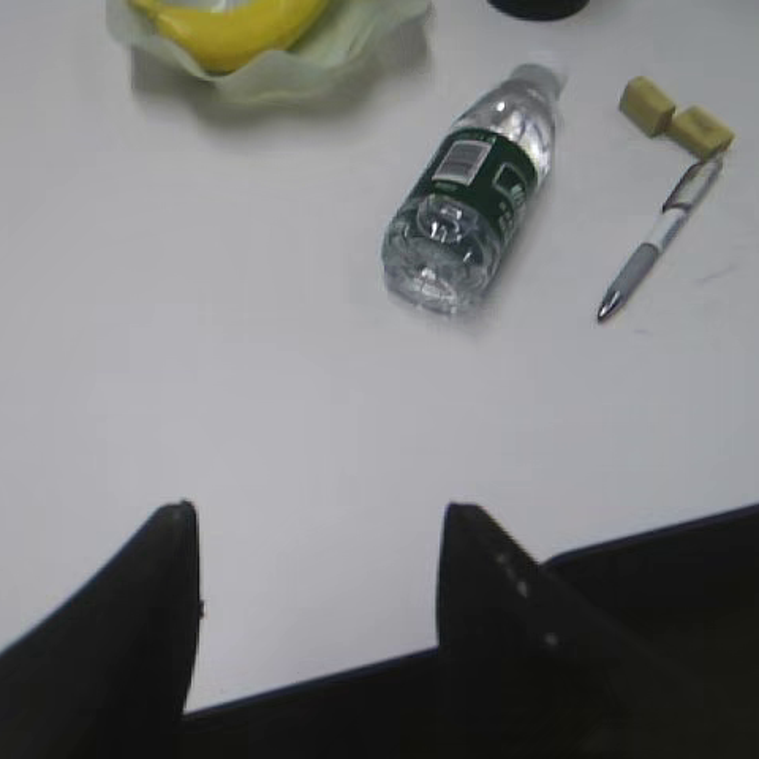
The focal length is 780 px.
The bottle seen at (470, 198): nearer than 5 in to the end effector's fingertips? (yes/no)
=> No
